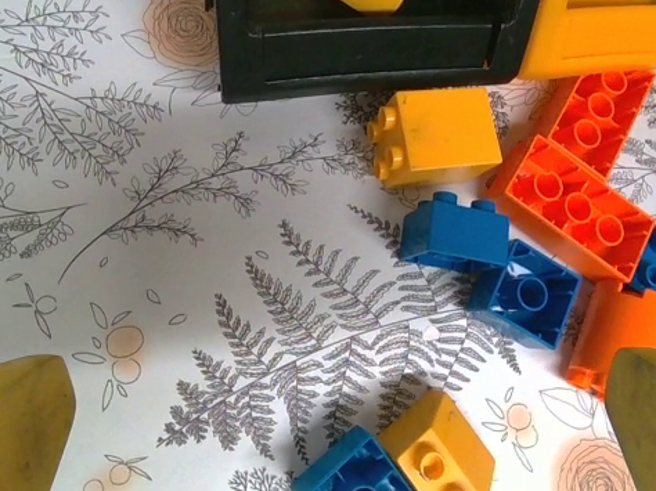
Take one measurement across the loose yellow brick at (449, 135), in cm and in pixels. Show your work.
Real size ≈ 5.0 cm
Endpoints: (371, 143), (496, 131)
Size in the image = sqrt((496 - 371)^2 + (143 - 131)^2) = 126 px
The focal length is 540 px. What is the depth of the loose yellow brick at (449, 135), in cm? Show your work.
Distance = focal length * real size / size in the image = 540 * 5.0 / 126 = 21.4 cm
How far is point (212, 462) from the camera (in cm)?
18.8
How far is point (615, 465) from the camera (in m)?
0.22
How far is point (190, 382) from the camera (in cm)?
19.3
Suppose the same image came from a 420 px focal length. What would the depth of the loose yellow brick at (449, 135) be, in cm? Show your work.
Distance = focal length * real size / size in the image = 420 * 5.0 / 126 = 16.7 cm
